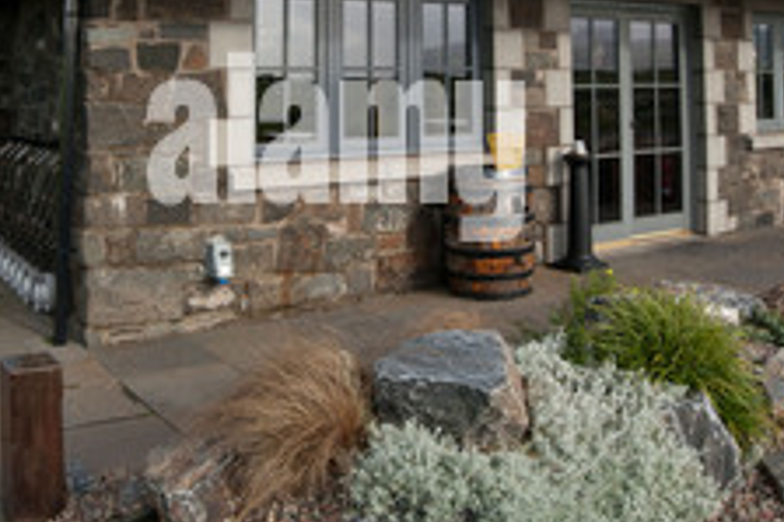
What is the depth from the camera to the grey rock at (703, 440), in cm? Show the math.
Opposite edges: (681, 395), (735, 482)
Physical size across the line of sight: about 38.8 cm
Size in the image = sqrt((735 - 681)^2 + (482 - 395)^2) = 102 px
Focal length: about 930 px
Distance = focal length * physical size / size in the image = 930 * 38.8 / 102 = 353.8 cm
